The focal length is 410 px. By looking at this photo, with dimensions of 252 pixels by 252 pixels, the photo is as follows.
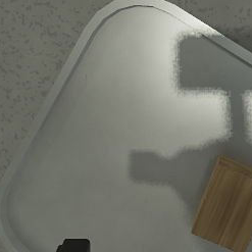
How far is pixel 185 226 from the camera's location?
0.994 feet

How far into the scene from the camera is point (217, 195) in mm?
265

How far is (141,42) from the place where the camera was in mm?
286

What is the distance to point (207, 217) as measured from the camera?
0.269 metres

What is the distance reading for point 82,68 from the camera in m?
0.300

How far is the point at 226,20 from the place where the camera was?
27.2 centimetres

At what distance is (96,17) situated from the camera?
28.1cm

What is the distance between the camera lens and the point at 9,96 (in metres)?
0.321

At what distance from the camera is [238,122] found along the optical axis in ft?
0.918
